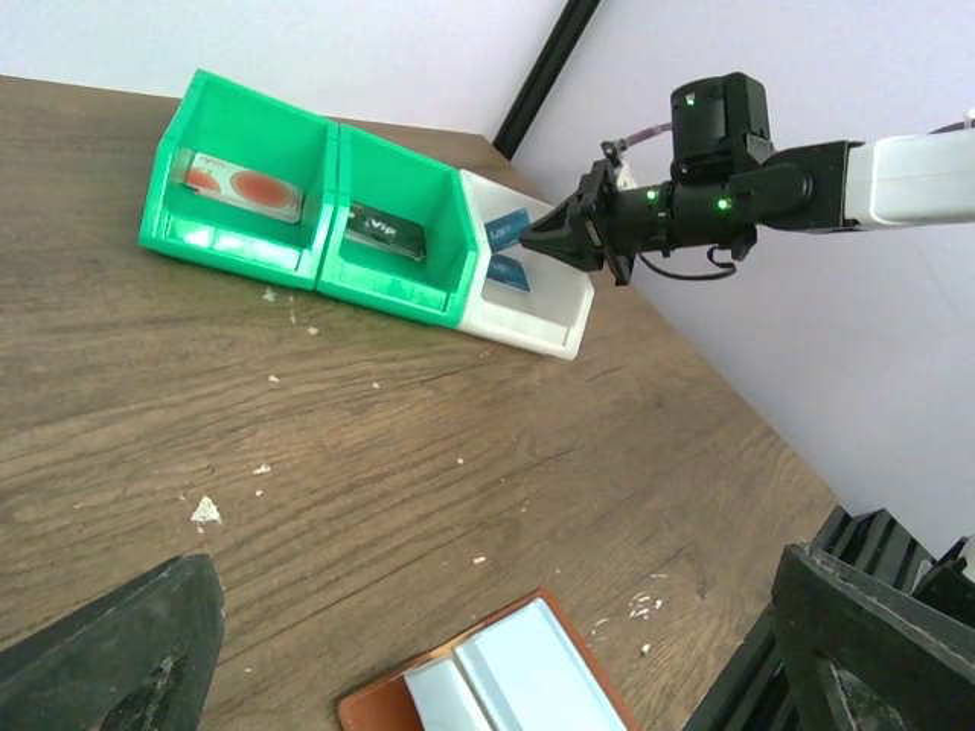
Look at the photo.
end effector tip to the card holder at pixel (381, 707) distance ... 24.7 cm.
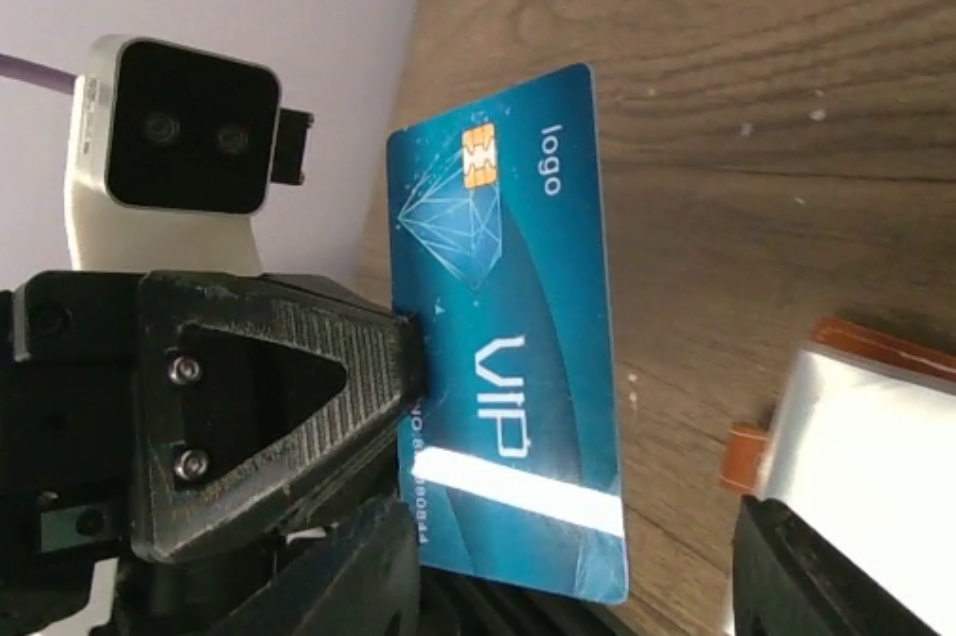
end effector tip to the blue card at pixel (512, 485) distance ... 3.3 cm.
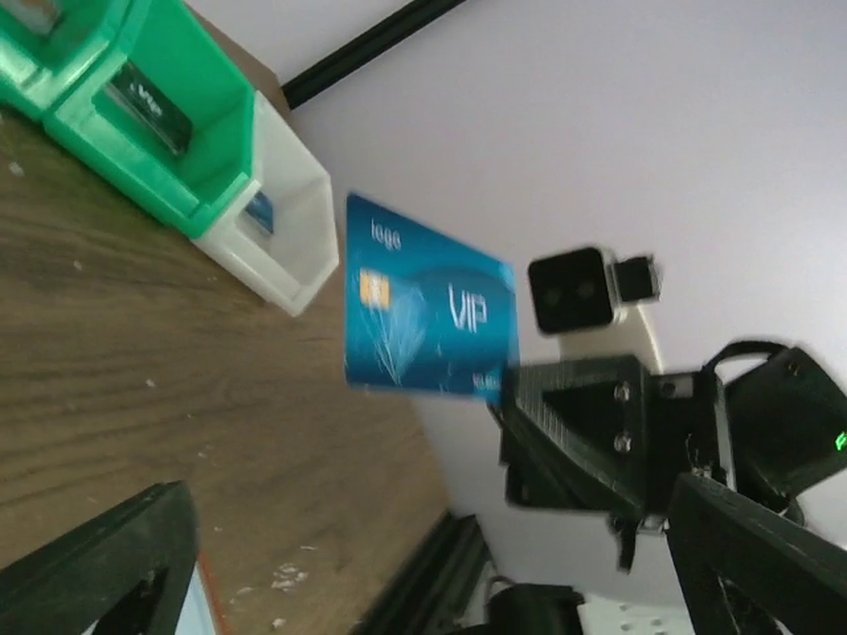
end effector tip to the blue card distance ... 7.3 cm.
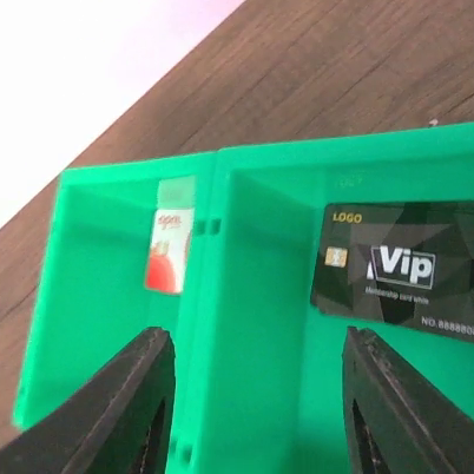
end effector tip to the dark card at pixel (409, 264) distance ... 13.8 cm.
